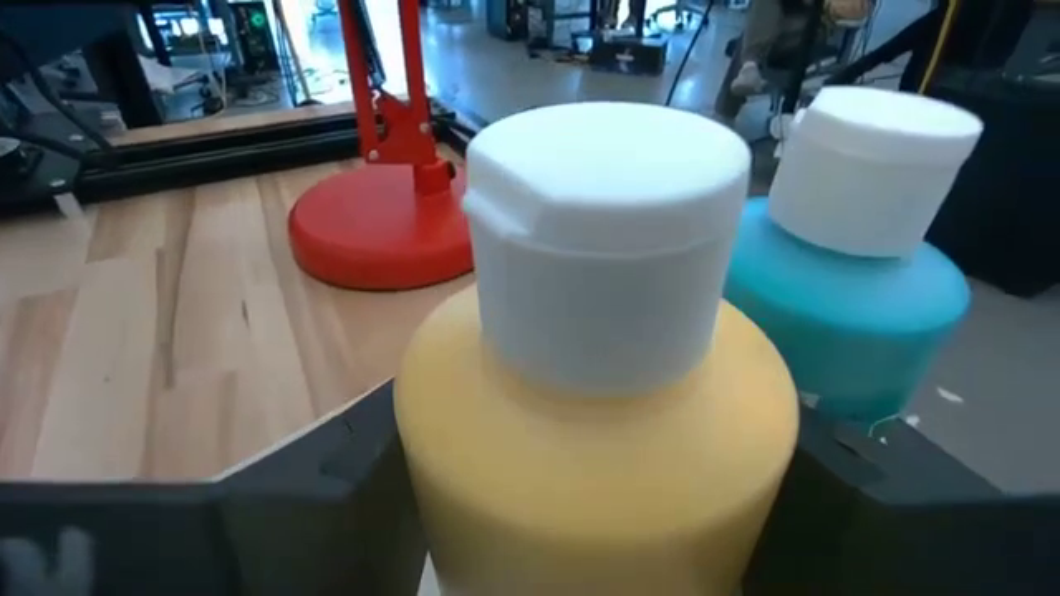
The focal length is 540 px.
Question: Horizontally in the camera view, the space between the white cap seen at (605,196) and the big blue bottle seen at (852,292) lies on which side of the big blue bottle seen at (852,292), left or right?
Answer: Left.

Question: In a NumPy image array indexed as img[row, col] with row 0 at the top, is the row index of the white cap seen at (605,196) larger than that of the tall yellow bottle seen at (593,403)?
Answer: No.

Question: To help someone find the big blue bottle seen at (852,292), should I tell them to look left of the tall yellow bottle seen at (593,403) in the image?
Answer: No.

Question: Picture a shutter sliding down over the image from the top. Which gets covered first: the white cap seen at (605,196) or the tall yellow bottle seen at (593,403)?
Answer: The white cap.

